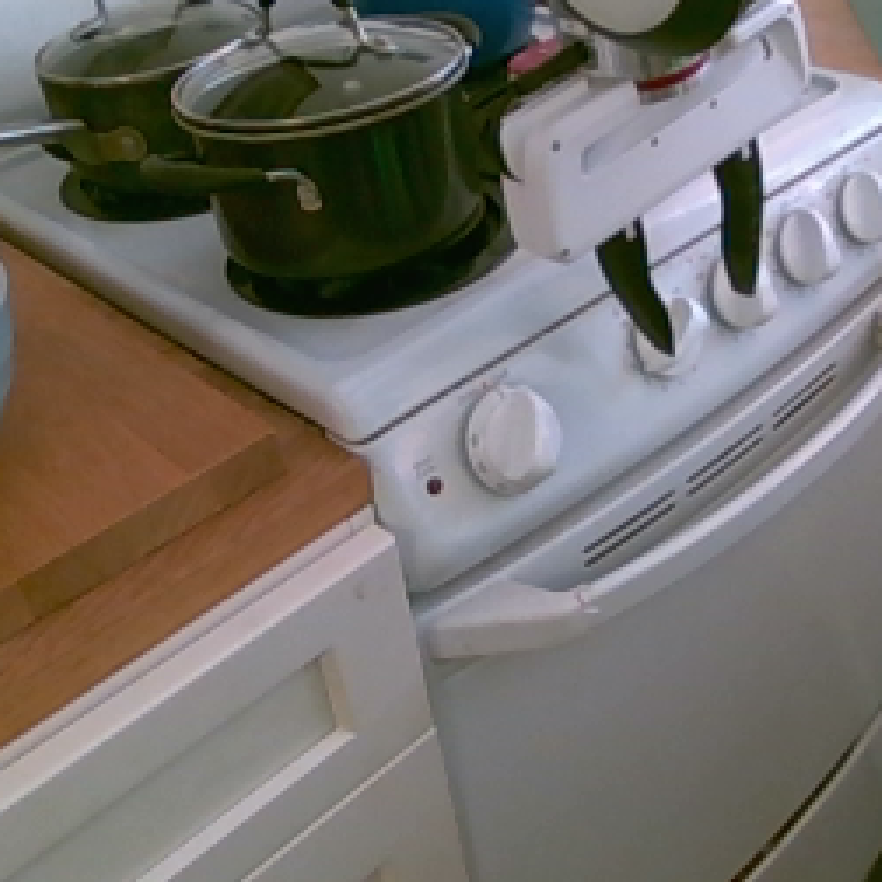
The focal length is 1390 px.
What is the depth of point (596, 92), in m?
0.679
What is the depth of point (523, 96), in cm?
66.2
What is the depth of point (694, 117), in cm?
72.6
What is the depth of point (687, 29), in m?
0.535
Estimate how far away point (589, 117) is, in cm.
67.7
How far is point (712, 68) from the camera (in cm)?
72.7
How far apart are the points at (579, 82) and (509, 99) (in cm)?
4.3
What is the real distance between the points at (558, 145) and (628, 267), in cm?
9.6
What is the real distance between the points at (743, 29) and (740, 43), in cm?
2.1
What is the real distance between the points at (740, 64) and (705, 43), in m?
0.199
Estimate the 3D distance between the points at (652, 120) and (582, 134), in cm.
5.0
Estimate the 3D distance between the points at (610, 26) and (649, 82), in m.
0.149
